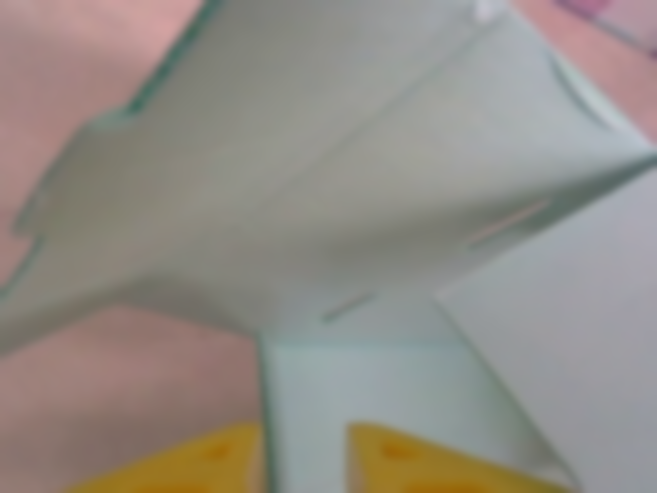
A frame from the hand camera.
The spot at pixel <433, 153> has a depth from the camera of 9.2 centimeters.
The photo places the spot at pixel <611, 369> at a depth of 7.6 centimeters.
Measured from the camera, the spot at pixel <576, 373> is 7.6 centimeters away.
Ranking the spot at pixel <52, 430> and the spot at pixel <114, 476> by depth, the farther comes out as the spot at pixel <52, 430>.
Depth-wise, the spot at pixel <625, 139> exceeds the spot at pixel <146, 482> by 2.3 centimeters.
